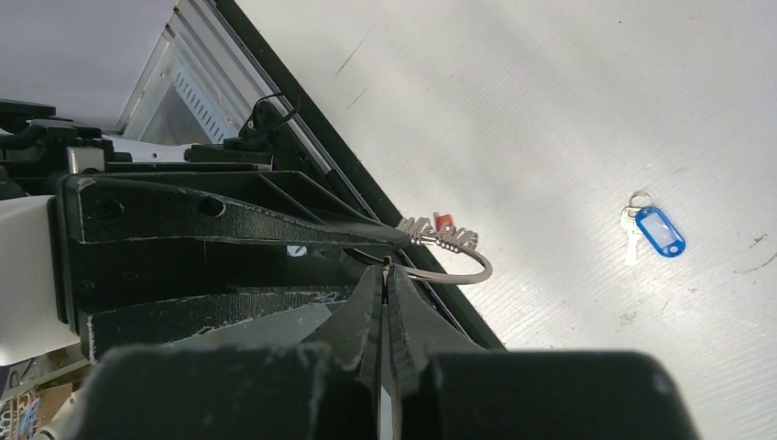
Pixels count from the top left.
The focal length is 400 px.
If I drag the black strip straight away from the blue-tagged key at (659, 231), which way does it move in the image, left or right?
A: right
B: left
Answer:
B
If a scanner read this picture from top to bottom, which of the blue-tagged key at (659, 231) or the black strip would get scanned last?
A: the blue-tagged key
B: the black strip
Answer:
B
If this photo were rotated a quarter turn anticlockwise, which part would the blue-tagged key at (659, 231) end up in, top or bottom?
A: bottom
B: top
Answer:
B
